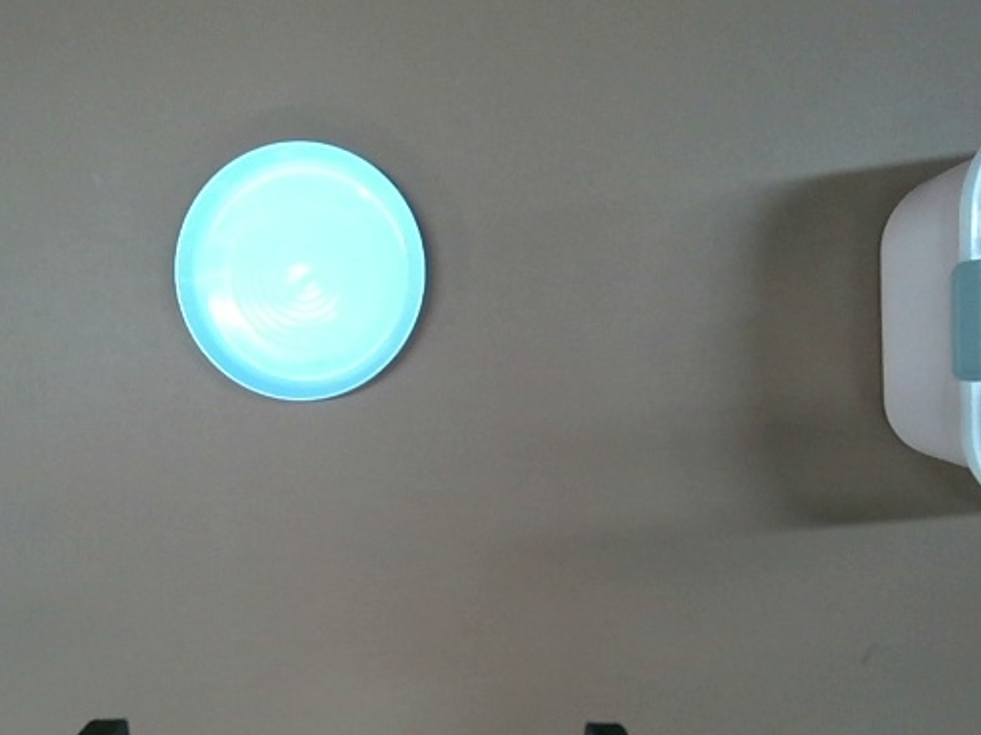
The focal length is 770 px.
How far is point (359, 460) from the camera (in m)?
0.596
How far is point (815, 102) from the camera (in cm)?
53.9
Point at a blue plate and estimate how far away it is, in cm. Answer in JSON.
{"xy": [300, 260], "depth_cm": 57.2}
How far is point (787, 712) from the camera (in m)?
0.607
